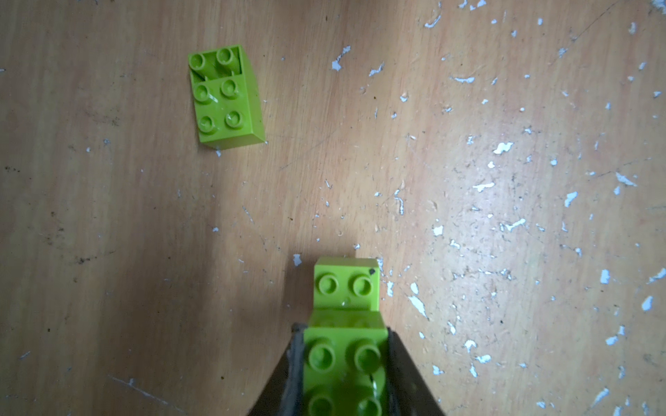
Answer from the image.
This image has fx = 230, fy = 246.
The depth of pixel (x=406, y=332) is 6 in.
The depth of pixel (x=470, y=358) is 6 in.
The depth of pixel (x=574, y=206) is 6 in.
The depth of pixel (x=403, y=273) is 6 in.
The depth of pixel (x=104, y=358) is 6 in.
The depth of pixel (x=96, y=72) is 6 in.
